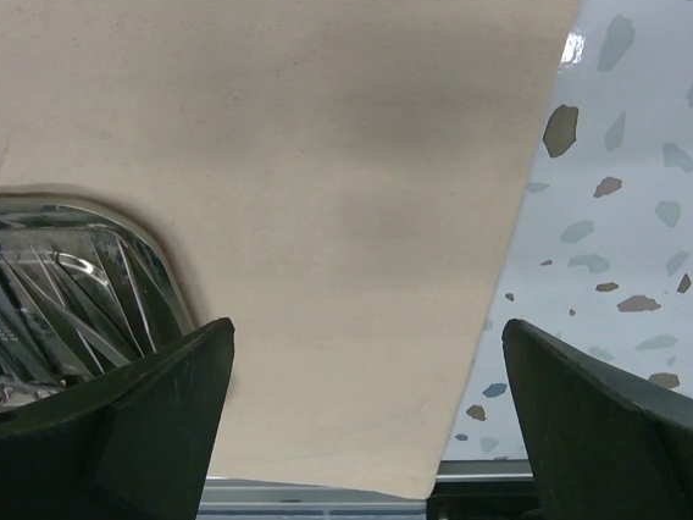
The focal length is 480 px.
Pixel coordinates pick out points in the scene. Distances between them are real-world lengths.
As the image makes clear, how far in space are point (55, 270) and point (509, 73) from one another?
0.214m

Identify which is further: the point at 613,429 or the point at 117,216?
the point at 117,216

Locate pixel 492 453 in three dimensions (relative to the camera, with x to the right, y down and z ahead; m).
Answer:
(0.104, 0.137, 0.331)

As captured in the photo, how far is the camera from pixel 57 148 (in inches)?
7.49

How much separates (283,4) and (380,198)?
0.078 meters

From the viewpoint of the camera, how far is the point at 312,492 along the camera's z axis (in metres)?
0.382

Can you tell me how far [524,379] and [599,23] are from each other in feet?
0.378

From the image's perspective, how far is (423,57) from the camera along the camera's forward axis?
16.0 cm

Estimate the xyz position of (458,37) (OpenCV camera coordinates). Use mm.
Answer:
(36, -72, 156)

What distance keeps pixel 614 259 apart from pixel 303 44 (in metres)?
0.162

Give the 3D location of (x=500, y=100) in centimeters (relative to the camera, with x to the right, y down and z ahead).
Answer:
(5.5, -5.6, 16.8)

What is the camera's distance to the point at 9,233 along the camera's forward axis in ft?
0.711

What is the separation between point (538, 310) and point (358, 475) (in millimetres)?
198

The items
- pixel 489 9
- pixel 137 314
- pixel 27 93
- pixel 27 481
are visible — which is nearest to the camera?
pixel 27 481

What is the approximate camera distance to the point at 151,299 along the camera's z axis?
0.237 m

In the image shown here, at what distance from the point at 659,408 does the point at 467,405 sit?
230mm

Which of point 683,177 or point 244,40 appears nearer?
point 244,40

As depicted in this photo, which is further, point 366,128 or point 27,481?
point 366,128

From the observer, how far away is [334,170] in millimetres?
190

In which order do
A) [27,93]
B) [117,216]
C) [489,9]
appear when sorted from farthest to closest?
[117,216] → [27,93] → [489,9]

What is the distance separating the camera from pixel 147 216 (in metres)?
0.210

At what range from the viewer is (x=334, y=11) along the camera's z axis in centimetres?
15.3

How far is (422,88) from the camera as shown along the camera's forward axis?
0.167 metres
